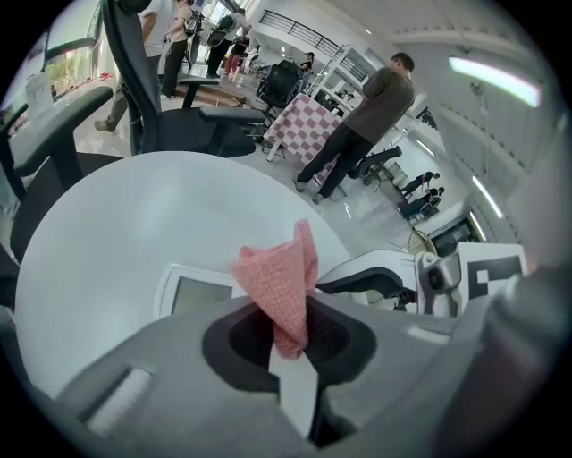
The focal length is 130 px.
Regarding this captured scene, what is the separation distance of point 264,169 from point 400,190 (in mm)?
4138

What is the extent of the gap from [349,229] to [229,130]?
155.9 cm

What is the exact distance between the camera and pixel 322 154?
109.1cm

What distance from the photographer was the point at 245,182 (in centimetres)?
20.8

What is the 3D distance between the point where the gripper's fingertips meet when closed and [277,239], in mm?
91

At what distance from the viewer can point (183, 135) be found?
450 millimetres

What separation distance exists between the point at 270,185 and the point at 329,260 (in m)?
0.164

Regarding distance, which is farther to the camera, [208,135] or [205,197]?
[208,135]

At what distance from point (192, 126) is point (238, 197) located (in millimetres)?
669

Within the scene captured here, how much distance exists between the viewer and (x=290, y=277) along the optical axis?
0.226ft

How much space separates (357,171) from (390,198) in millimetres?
2675

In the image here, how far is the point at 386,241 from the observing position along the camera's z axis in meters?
1.879

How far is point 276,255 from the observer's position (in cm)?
6.7

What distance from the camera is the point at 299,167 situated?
1614mm

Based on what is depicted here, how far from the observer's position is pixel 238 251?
15.5 centimetres

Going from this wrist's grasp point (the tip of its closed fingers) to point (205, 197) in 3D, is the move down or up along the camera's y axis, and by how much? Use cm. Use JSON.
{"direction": "up", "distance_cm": 9.3}

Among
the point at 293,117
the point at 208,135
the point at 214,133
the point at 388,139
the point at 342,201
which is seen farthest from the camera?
the point at 388,139

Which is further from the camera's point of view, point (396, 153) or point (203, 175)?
point (396, 153)

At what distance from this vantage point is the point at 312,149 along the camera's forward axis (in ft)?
3.852

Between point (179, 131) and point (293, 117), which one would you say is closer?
point (179, 131)

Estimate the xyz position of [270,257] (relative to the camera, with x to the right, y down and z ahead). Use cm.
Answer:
(-0.8, 1.5, 6.6)

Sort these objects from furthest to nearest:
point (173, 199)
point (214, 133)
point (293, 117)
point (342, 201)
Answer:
point (342, 201) → point (293, 117) → point (214, 133) → point (173, 199)

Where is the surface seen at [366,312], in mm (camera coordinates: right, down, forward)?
(45, 47, 60)

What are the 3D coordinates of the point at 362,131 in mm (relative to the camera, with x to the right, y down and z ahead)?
(564, -703, 792)

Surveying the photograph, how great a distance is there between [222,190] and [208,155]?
0.079 m

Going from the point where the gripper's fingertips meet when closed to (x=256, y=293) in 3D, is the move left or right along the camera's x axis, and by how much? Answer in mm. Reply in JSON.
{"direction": "left", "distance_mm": 25}

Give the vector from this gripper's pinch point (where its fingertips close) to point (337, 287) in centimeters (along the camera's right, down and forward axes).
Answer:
(4.8, 1.2, 2.4)
